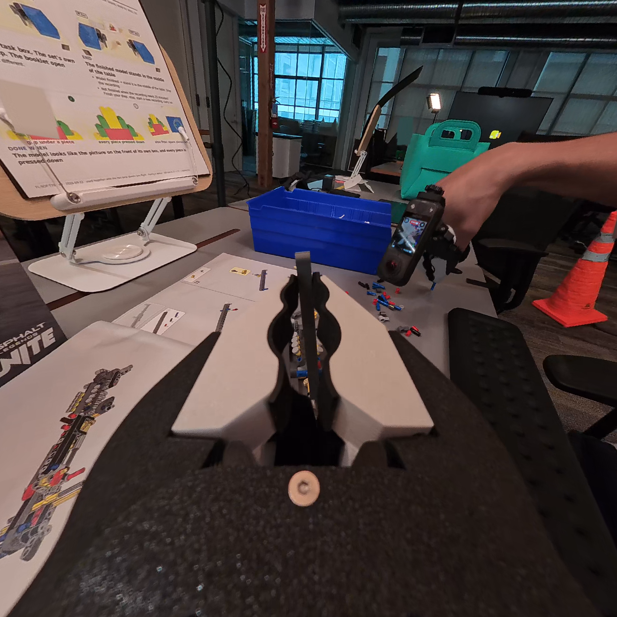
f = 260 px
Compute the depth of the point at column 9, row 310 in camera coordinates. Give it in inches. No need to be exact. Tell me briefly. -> About 9 inches from the camera.
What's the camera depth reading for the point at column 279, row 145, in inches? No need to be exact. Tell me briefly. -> Looks like 195 inches.
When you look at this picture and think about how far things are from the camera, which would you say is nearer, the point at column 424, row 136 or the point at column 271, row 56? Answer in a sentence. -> The point at column 424, row 136 sits closer.
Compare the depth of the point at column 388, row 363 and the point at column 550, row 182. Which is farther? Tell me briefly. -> Looks like the point at column 550, row 182.
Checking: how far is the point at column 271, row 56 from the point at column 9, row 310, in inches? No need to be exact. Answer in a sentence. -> It comes to 194 inches.
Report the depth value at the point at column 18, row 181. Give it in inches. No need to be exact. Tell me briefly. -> 11 inches from the camera.
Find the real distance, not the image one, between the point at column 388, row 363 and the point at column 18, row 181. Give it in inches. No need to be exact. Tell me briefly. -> About 17 inches apart.
